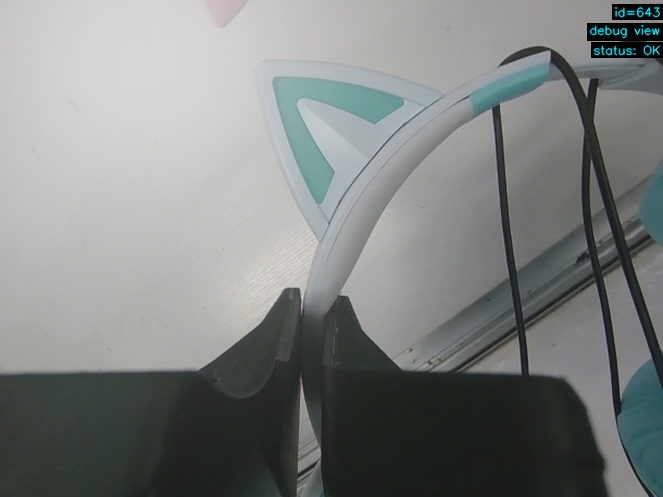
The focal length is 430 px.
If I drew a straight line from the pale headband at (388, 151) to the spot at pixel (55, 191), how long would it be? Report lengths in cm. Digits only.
43
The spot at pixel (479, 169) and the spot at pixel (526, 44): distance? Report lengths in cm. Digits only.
11
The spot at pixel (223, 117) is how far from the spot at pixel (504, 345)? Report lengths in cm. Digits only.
32
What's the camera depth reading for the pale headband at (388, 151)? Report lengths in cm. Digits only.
12
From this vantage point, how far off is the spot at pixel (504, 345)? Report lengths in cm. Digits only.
36
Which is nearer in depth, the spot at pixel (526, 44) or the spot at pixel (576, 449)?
spot at pixel (576, 449)
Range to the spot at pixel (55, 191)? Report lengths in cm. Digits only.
43
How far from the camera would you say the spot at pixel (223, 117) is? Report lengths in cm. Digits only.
39
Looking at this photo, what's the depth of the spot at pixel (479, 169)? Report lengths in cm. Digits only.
36
